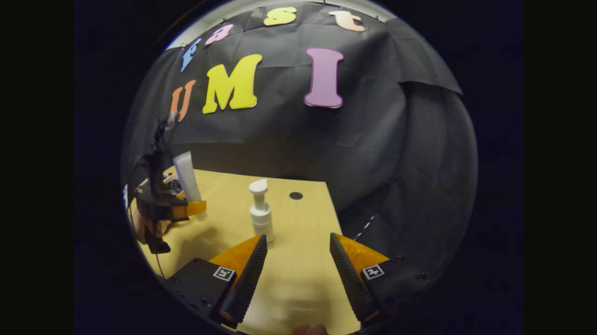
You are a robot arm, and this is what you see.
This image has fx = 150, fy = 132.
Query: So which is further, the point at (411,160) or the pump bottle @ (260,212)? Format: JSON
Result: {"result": "point at (411,160)"}
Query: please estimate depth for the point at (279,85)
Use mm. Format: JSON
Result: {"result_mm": 601}
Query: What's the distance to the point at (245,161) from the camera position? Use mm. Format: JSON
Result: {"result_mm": 774}
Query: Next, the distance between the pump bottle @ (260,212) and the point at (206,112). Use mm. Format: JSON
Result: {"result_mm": 740}
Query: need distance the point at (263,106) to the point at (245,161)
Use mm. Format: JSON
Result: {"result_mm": 329}
